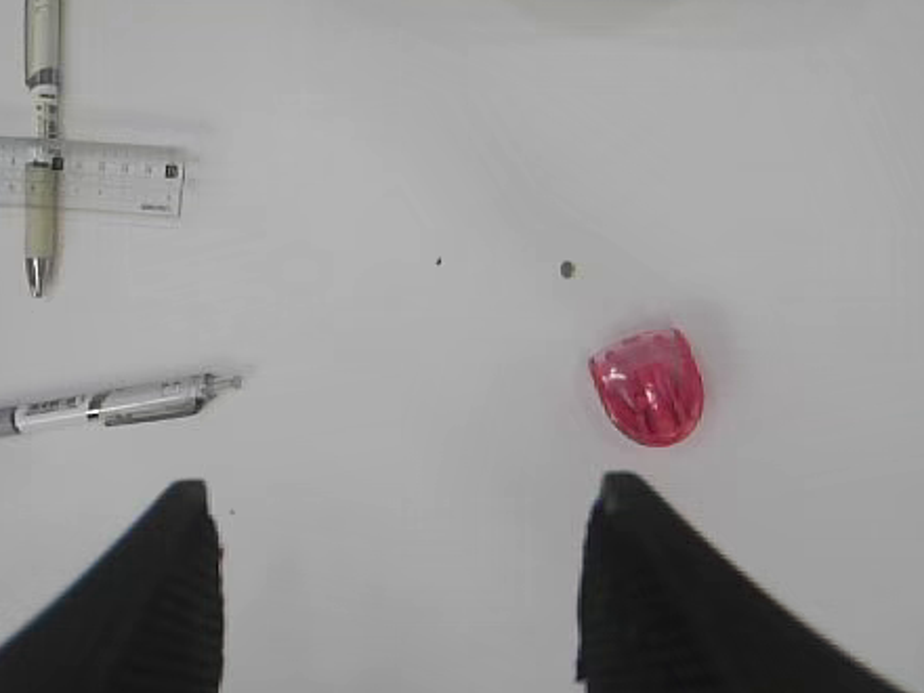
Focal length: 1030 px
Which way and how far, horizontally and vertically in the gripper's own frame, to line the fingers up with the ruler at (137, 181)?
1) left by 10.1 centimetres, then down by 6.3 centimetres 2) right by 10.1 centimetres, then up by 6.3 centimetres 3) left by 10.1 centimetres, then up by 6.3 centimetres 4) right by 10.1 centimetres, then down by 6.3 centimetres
1)
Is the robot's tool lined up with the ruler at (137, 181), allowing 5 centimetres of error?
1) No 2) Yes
1)
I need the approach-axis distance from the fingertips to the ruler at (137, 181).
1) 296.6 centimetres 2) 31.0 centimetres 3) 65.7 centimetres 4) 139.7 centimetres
2)
